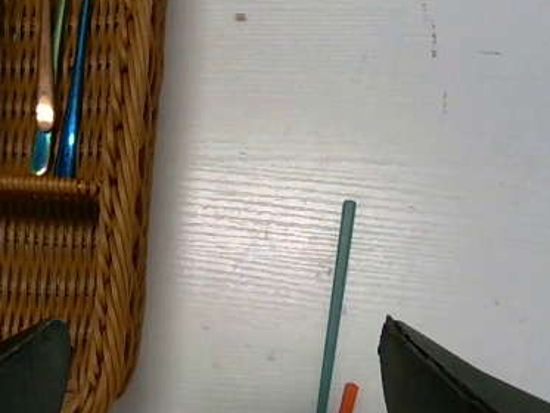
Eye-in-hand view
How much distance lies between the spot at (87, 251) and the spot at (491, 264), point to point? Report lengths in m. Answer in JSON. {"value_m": 0.224}
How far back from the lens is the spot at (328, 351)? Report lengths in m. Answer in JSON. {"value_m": 0.310}
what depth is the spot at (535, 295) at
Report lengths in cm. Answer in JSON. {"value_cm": 31.2}
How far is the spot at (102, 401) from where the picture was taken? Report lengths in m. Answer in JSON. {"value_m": 0.253}
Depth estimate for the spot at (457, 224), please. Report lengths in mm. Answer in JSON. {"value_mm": 321}
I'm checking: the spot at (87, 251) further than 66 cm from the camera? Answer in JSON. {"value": false}
